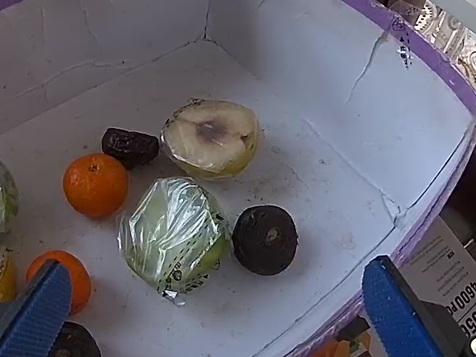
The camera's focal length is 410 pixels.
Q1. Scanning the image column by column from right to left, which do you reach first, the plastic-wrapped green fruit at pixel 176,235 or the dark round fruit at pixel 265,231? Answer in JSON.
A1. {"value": "the dark round fruit"}

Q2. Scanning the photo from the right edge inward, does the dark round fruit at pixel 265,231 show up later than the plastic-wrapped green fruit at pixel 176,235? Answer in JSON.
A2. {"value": "no"}

